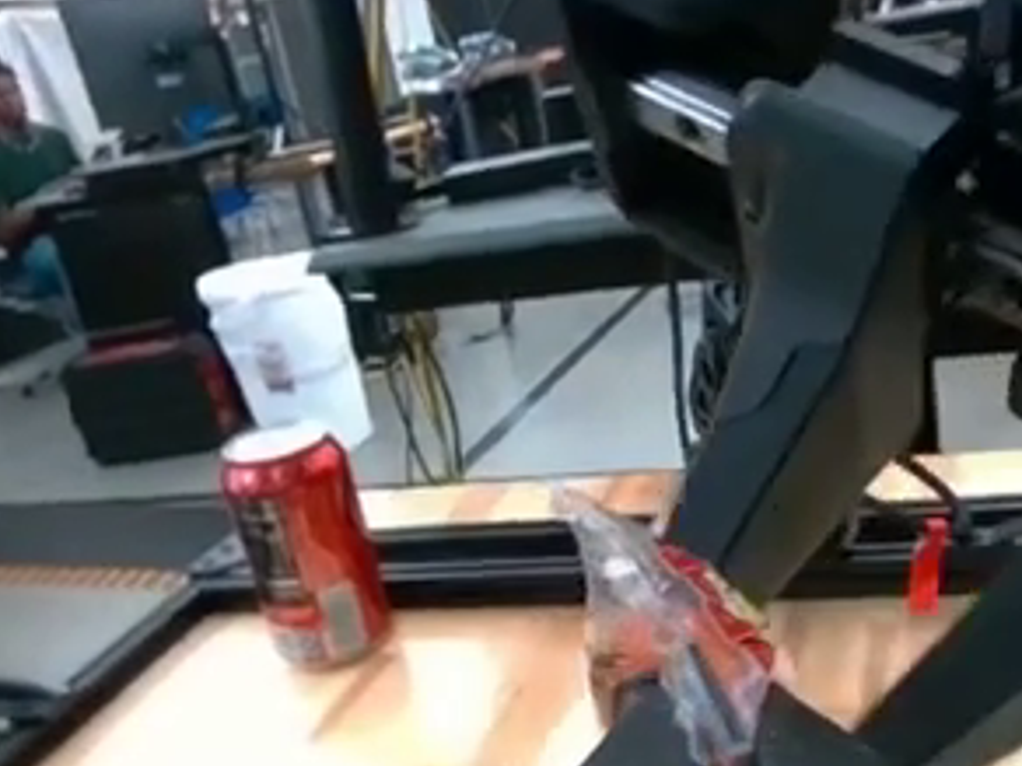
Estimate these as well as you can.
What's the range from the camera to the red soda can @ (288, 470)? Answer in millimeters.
568 mm
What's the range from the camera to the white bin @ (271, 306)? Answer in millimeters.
3667 mm
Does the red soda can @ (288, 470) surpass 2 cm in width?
yes
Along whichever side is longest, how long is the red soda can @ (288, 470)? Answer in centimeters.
12.8 cm
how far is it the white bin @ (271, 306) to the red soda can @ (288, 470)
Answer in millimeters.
3311 mm
